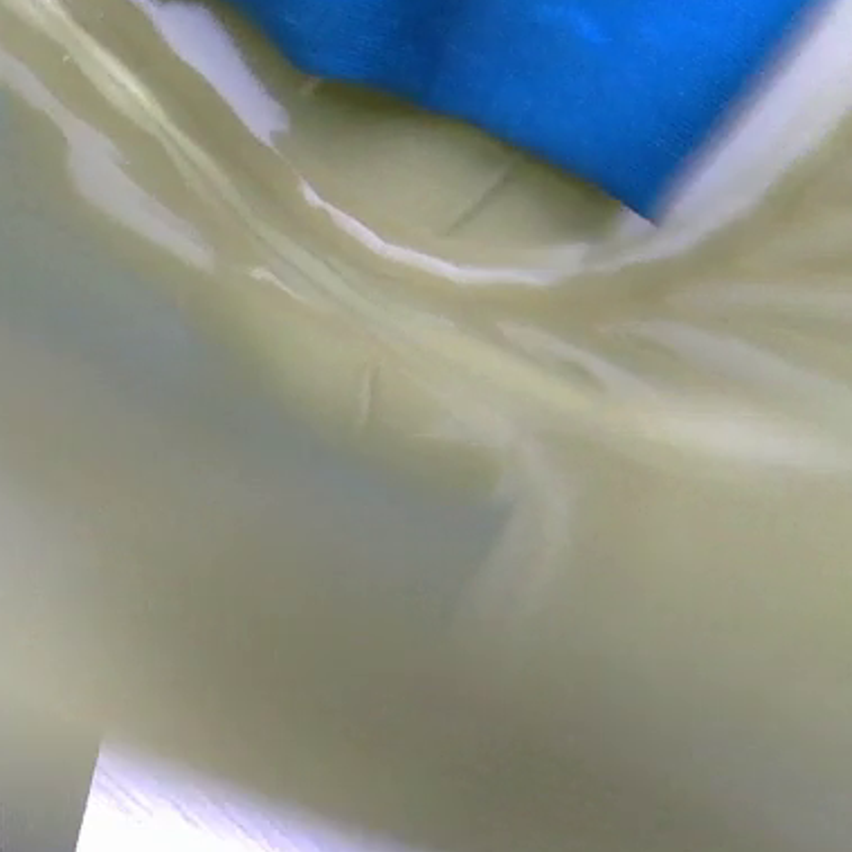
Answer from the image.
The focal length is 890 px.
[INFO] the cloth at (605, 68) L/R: right
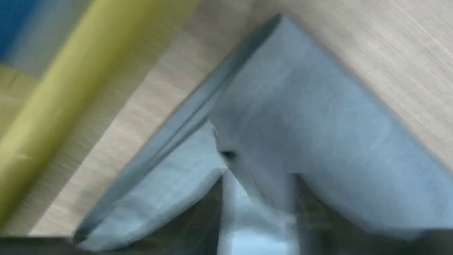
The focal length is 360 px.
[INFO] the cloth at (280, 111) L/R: right
